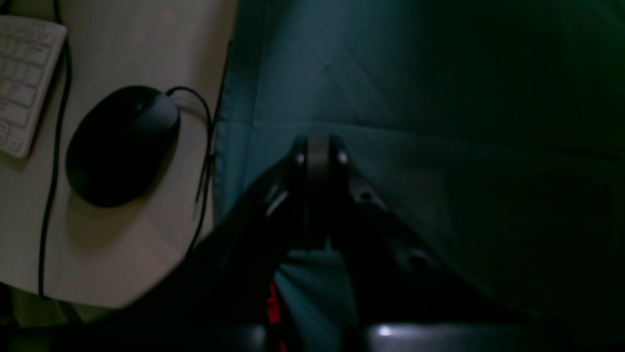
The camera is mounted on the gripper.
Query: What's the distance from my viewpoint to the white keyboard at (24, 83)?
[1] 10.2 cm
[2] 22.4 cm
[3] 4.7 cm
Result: [2] 22.4 cm
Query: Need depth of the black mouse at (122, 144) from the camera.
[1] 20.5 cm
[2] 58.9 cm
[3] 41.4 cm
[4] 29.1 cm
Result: [1] 20.5 cm
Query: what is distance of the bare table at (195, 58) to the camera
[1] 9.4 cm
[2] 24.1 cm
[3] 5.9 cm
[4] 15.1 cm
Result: [2] 24.1 cm
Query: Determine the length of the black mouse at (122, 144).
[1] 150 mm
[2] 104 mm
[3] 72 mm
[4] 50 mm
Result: [2] 104 mm
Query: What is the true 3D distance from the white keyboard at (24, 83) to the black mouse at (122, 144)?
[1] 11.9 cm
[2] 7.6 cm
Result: [1] 11.9 cm
